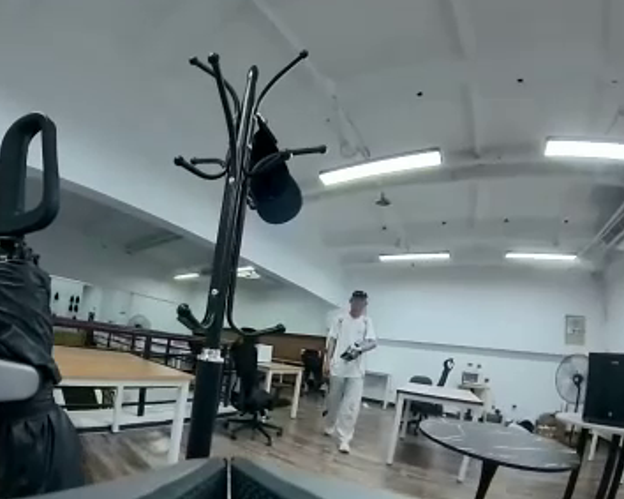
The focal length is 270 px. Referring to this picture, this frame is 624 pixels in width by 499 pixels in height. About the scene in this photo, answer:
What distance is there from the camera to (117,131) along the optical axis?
91.37 inches

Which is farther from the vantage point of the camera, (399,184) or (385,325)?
(385,325)

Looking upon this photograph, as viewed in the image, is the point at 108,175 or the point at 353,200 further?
the point at 353,200

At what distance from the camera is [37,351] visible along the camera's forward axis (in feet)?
0.349

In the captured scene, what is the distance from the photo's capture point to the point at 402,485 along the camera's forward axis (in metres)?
1.800

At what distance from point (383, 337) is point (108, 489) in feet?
21.439

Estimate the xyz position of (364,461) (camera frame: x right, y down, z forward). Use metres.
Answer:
(0.680, 2.079, 2.264)

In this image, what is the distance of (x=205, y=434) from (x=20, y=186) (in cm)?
50.4

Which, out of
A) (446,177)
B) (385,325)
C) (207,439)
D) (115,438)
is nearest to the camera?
(207,439)

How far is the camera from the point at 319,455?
87.00 inches

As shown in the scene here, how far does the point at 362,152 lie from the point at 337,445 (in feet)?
10.911

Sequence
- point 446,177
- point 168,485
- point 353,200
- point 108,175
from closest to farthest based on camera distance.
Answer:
point 168,485
point 108,175
point 446,177
point 353,200

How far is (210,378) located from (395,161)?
2799 mm

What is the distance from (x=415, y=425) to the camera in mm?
3675

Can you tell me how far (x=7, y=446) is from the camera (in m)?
0.067

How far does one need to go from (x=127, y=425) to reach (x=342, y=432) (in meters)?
2.332

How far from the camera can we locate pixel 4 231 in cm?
11.9

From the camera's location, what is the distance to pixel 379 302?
6393 mm

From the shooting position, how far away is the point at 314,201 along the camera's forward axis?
456.9 cm

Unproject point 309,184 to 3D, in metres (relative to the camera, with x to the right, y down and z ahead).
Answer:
(-0.021, -0.972, 4.151)

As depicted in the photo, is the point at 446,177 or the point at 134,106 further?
the point at 446,177

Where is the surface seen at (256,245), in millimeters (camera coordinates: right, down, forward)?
(-831, -71, 4081)

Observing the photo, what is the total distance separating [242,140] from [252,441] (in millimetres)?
2776
